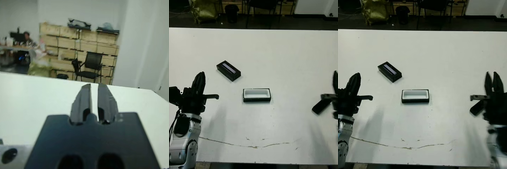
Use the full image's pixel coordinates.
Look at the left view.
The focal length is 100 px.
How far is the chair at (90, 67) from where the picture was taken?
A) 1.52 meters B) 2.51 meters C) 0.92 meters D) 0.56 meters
B) 2.51 meters
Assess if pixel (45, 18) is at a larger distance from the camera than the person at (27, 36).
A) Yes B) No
B) No
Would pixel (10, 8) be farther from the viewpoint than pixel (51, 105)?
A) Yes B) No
A) Yes
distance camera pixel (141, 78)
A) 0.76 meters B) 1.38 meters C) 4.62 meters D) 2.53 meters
D) 2.53 meters
